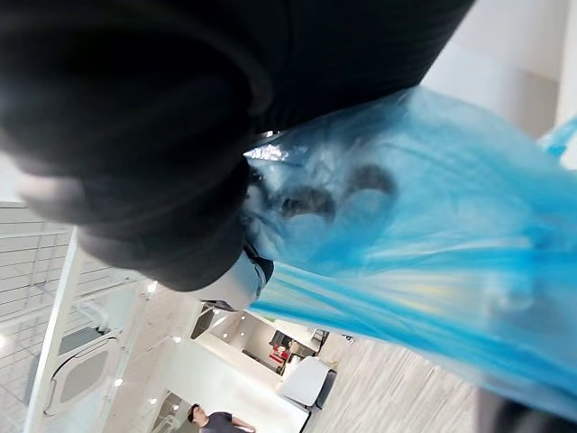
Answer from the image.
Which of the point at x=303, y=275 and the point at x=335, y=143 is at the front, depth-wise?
The point at x=335, y=143.
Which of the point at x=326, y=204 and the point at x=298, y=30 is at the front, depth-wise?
The point at x=298, y=30.
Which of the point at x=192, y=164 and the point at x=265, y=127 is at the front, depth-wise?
The point at x=192, y=164.
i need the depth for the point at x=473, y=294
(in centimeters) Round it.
Approximately 11cm.
